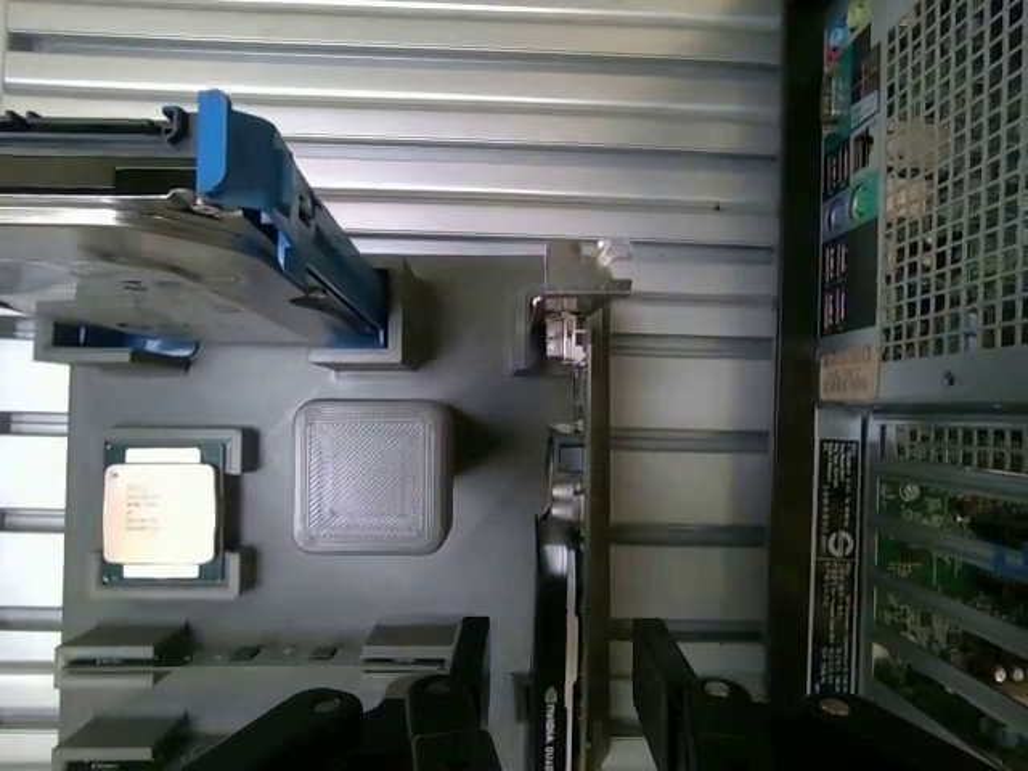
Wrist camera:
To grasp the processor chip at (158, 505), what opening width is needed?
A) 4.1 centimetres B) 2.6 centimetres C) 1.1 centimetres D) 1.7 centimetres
A) 4.1 centimetres

